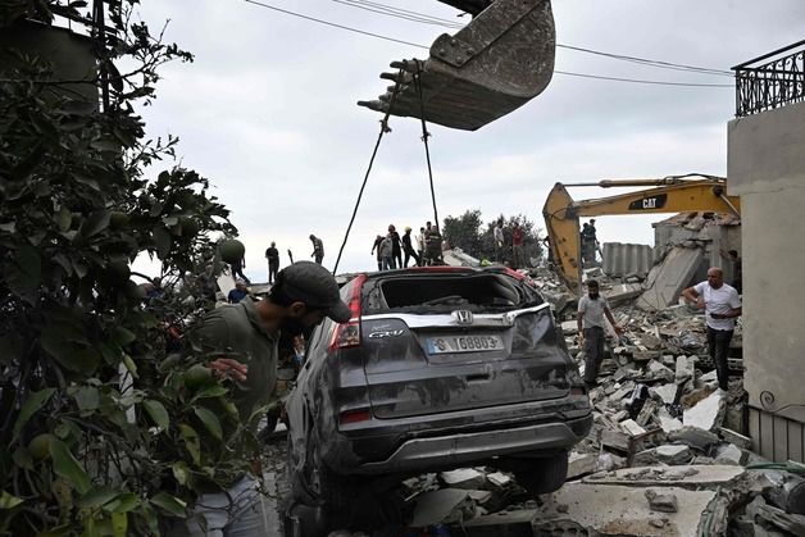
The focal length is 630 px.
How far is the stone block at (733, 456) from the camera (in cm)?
665.2
